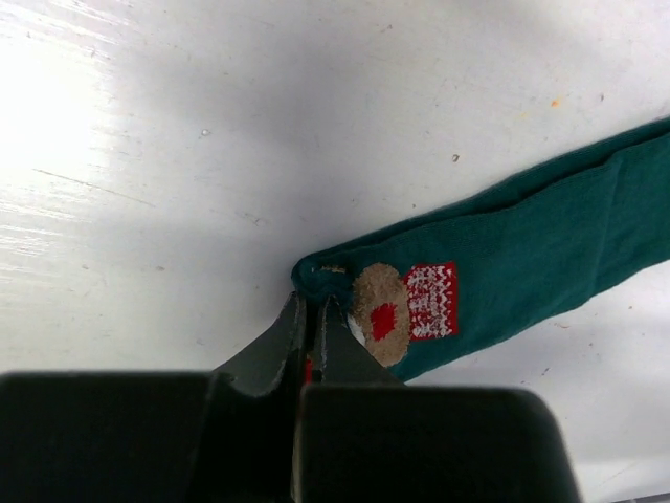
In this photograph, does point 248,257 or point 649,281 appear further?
point 649,281

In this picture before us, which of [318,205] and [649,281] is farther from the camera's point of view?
[649,281]

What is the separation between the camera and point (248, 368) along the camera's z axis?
3.19 inches

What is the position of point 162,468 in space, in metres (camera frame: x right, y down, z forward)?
(-0.013, 0.016, 0.030)

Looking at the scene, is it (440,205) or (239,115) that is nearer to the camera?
(239,115)

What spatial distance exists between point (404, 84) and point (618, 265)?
157mm

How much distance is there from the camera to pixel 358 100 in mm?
129

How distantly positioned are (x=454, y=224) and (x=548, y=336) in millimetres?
120

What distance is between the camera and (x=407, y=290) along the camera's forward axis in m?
0.167

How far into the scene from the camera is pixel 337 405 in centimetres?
3.3

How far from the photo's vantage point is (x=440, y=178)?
0.154m

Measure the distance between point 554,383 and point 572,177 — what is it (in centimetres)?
15.7

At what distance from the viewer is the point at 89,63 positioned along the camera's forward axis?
10.3cm

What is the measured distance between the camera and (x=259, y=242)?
0.144m

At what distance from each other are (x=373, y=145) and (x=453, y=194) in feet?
0.137

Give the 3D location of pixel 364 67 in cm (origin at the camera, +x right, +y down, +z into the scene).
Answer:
(1.0, -5.7, 12.4)

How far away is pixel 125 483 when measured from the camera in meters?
0.030

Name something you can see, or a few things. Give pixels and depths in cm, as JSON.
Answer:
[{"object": "green sock", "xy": [523, 257], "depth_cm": 17.9}]
